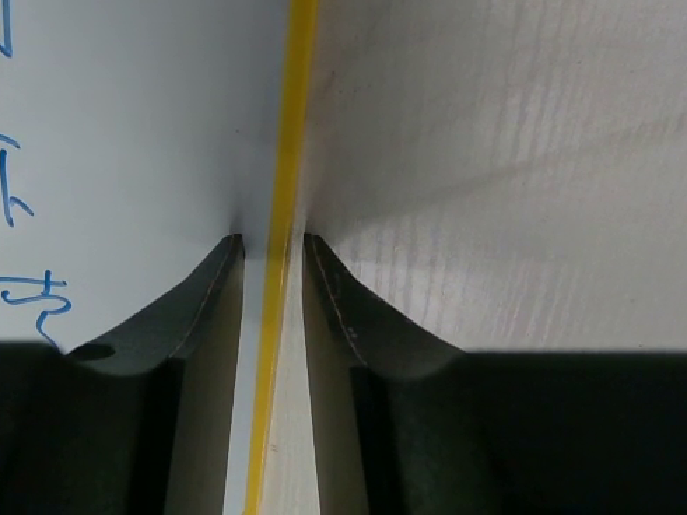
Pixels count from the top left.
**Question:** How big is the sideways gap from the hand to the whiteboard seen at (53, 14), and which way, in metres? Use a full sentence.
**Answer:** The sideways correction needed to align the end effector with the whiteboard seen at (53, 14) is 0.053 metres left.

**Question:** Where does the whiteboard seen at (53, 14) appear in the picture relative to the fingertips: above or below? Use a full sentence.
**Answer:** In the picture, the whiteboard seen at (53, 14) is above the fingertips.

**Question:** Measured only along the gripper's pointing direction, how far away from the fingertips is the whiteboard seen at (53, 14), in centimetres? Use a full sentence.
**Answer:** The axial distance from the jaws to the whiteboard seen at (53, 14) is 3.5 centimetres.

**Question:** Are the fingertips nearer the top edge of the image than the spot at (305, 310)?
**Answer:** Yes.

